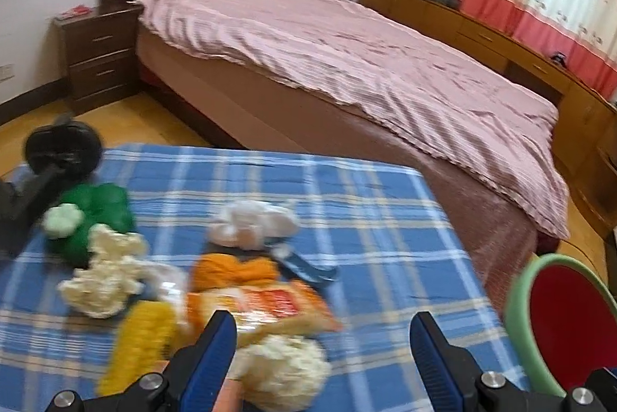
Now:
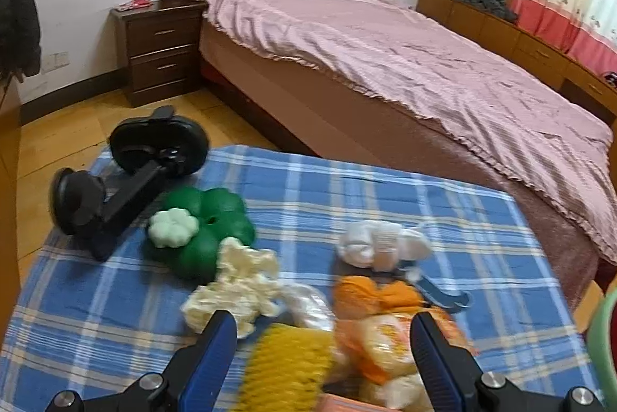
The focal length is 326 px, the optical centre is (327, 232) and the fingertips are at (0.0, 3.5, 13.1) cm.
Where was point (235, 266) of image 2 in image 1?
[106, 250]
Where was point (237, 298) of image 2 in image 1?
[105, 277]
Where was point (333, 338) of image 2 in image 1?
[182, 310]
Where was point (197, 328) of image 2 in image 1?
[77, 307]
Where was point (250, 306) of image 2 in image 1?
[116, 284]
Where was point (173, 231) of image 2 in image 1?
[60, 223]
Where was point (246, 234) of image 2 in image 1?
[124, 222]
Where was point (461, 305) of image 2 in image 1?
[326, 279]
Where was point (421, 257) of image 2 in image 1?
[292, 234]
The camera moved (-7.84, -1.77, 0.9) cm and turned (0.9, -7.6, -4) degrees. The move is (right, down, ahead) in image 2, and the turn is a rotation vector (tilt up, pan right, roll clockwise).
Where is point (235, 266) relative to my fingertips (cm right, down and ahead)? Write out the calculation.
Same point in image 1: (106, 250)
Lens distortion: too large to triangulate
Estimated depth: about 21.7 cm
Right of the camera: about -6.3 cm
Down from the camera: about 2.4 cm
Offset = (right, down, depth) - fingertips = (-6.3, 2.4, 21.7) - (0.0, 3.5, 13.1) = (-6.3, -1.1, 8.6) cm
If I closed now, would that point be between the fingertips? no
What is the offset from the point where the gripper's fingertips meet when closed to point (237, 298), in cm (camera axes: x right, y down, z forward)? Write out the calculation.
Same point in image 1: (105, 277)
Lens distortion: too large to triangulate
Estimated depth: about 20.7 cm
Right of the camera: about -6.0 cm
Down from the camera: about 4.4 cm
Offset = (right, down, depth) - fingertips = (-6.0, 4.4, 20.7) - (0.0, 3.5, 13.1) = (-6.0, 0.9, 7.6) cm
If I closed now, would that point be between the fingertips? no
